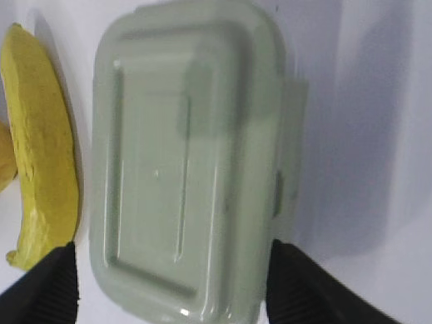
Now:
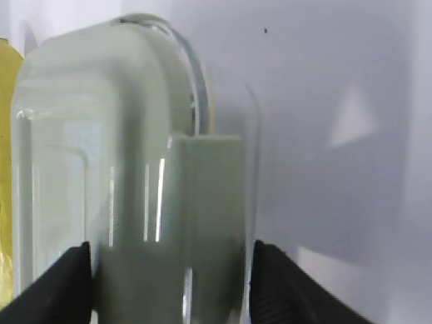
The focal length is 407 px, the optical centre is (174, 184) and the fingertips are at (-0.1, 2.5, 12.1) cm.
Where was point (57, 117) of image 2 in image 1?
[157, 69]
